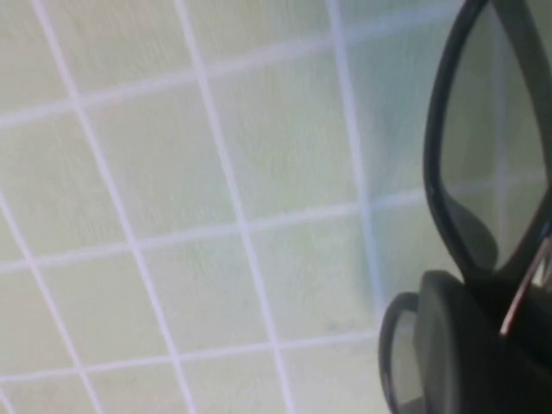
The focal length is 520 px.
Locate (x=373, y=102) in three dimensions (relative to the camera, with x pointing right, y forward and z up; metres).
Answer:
(0.029, 0.152, 0.034)

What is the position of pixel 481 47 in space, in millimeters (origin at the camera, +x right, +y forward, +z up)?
(57, 144, 47)

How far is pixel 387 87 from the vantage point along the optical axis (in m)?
0.150

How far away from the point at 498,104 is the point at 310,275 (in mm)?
79

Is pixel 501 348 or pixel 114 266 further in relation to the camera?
pixel 114 266

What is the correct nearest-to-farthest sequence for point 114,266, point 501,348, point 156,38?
point 501,348
point 156,38
point 114,266

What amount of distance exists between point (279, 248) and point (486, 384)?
0.109 m

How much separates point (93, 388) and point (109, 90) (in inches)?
4.78

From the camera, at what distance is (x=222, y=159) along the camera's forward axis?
16.5cm

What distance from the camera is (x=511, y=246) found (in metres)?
0.166

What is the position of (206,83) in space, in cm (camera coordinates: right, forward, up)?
(-2.0, 15.5, 4.0)

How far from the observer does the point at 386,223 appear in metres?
0.169

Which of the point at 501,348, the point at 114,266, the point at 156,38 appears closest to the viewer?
the point at 501,348

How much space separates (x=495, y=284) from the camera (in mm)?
109

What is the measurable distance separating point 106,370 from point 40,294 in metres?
0.040

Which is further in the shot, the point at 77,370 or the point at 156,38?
the point at 77,370

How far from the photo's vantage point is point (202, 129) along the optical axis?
16.1 cm

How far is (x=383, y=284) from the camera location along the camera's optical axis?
17.9 centimetres

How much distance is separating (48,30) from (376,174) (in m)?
0.106

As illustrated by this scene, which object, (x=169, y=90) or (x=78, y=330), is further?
(x=78, y=330)

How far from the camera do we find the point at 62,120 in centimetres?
16.6

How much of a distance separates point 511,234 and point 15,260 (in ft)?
0.558

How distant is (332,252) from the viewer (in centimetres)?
17.5
